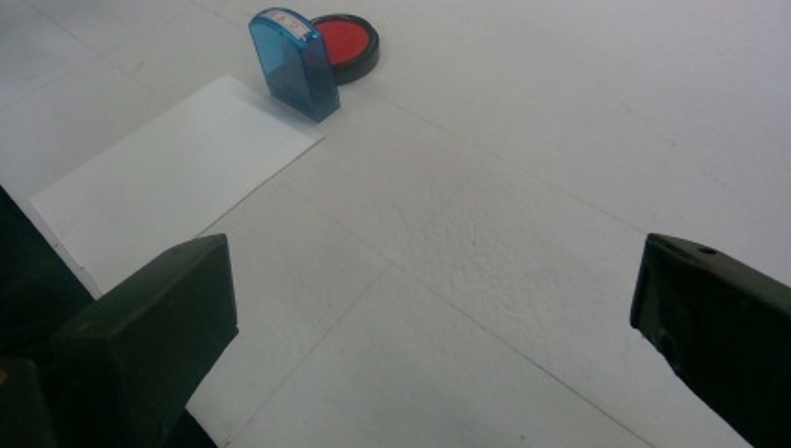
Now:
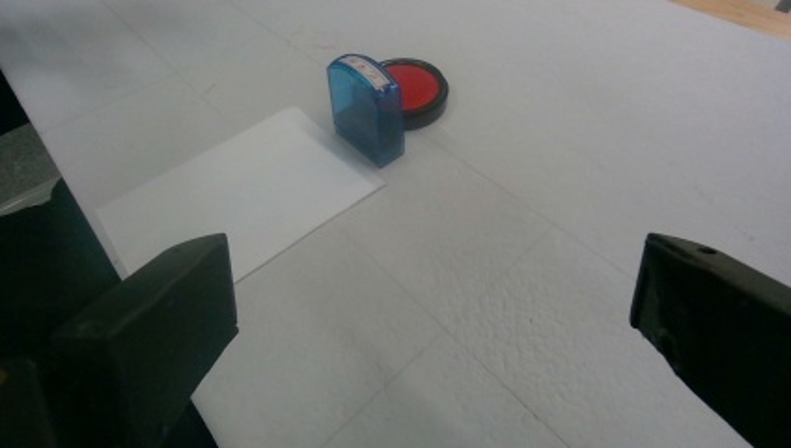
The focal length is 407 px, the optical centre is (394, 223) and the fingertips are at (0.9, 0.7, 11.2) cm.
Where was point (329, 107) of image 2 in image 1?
[259, 69]
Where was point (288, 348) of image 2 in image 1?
[240, 300]
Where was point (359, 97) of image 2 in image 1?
[284, 51]
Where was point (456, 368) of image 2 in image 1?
[404, 296]
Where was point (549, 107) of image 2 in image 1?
[480, 46]
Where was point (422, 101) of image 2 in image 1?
[353, 53]
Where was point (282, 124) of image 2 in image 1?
[216, 93]
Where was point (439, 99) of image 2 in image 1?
[370, 50]
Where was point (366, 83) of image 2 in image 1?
[288, 34]
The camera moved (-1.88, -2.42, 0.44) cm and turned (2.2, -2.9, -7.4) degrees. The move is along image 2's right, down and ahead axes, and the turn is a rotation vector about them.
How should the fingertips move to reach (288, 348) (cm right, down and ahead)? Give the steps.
Match in image 1: (240, 300)
Lens distortion: small
With the camera's turn undone = (240, 300) rotated by (-2.2, 2.9, 7.4) degrees = (253, 296)
Parallax in y = 296 - 348 = -52 px
Pixels from centre = 296 - 223 = 73 px
Depth = (focal length × move down - pixels from centre × move ahead) / parallax = (407 × (-2.42) - 73 × 0.44) / (-52) = (-984.94 - 32.12) / (-52) = -1017.06 / (-52) = 19.6 cm
Right of the camera = (x - centre x) × depth / focal length = (288 - 394) × 19.6 / 407 = -5.1 cm
Down from the camera = (y - centre y) × depth / focal length = (348 - 223) × 19.6 / 407 = 6.0 cm
Offset = (right, down, depth) - fingertips = (-5.1, 6.0, 19.6) - (0.9, 0.7, 11.2) = (-6.0, 5.3, 8.4) cm
Would the fingertips close on that exact spot? no
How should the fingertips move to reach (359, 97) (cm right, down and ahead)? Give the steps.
Match in image 1: (284, 51)
Lens distortion: small
With the camera's turn undone = (284, 51) rotated by (-2.2, 2.9, 7.4) degrees = (329, 60)
Parallax in y = 60 - 97 = -37 px
Pixels from centre = 60 - 223 = -163 px
Depth = (focal length × move down - pixels from centre × move ahead) / parallax = (407 × (-2.42) - (-163) × 0.44) / (-37) = (-984.94 - (-71.72)) / (-37) = -913.22 / (-37) = 24.7 cm
Right of the camera = (x - centre x) × depth / focal length = (359 - 394) × 24.7 / 407 = -2.1 cm
Down from the camera = (y - centre y) × depth / focal length = (97 - 223) × 24.7 / 407 = -7.6 cm
Offset = (right, down, depth) - fingertips = (-2.1, -7.6, 24.7) - (0.9, 0.7, 11.2) = (-3.0, -8.3, 13.5) cm
Would the fingertips close on that exact spot? no
